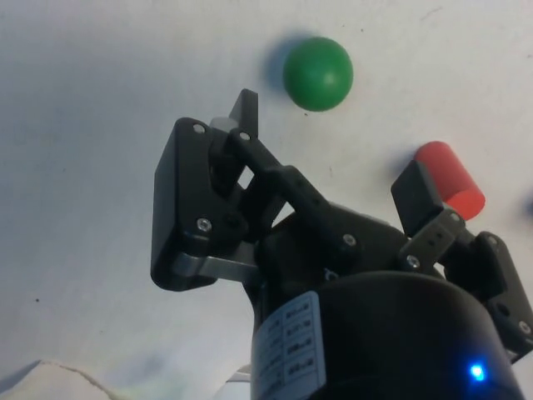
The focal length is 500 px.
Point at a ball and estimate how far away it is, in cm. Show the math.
Position in the image: (317, 72)
Edges: (318, 37), (318, 111)
Span in pixels = 111 - 37 = 74 px
Physical span: about 4.3 cm
Distance = focal length * physical span / span in pixels = 500 * 4.3 / 74 = 29.1 cm
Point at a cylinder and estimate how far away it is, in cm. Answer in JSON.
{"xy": [452, 176], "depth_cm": 35.0}
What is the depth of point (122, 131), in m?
0.353
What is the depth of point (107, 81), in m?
0.330
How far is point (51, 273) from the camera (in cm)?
42.9
